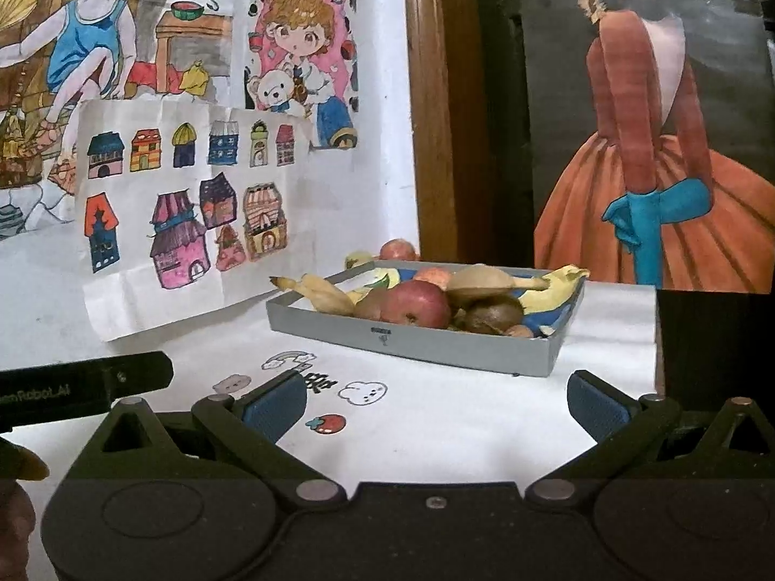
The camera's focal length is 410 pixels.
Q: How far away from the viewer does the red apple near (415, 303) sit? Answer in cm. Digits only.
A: 38.4
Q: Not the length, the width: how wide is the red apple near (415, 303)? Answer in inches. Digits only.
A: 1.7
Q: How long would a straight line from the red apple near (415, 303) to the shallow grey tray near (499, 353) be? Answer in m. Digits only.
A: 0.095
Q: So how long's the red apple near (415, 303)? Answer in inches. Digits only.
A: 2.6
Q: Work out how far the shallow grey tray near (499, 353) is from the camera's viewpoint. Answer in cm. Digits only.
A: 34.2
